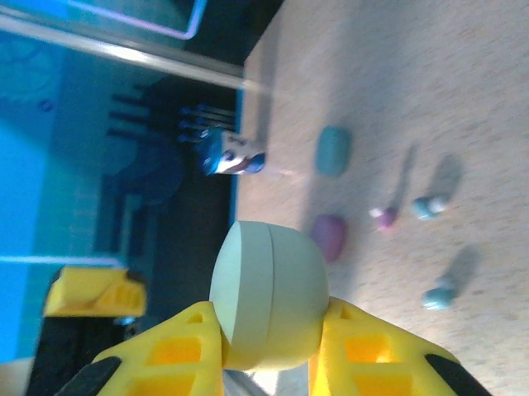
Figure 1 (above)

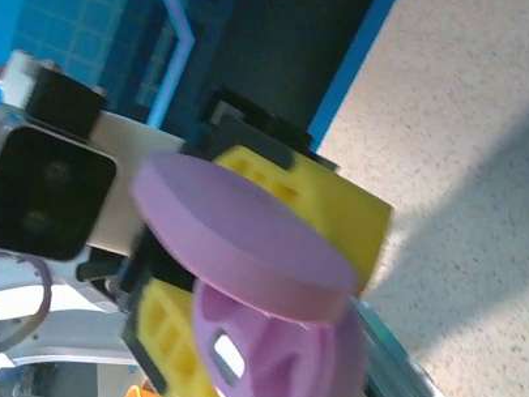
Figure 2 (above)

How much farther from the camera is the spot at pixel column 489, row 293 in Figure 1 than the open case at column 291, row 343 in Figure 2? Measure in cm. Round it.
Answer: 11
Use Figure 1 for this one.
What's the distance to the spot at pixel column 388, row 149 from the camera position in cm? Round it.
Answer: 32
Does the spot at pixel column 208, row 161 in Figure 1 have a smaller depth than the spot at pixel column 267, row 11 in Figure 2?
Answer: yes
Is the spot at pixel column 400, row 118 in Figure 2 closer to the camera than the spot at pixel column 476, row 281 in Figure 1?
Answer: no
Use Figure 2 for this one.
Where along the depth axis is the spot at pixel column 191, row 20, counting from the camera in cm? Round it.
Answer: 67
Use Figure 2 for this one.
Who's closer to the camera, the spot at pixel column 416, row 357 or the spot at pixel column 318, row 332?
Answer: spot at pixel column 318, row 332
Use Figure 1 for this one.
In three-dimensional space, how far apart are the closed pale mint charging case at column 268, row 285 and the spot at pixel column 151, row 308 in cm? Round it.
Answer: 72
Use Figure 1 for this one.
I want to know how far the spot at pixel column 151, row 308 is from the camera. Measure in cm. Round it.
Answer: 72
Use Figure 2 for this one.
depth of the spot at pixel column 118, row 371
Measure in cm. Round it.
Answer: 110
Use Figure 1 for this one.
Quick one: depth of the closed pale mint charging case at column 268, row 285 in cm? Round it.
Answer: 8
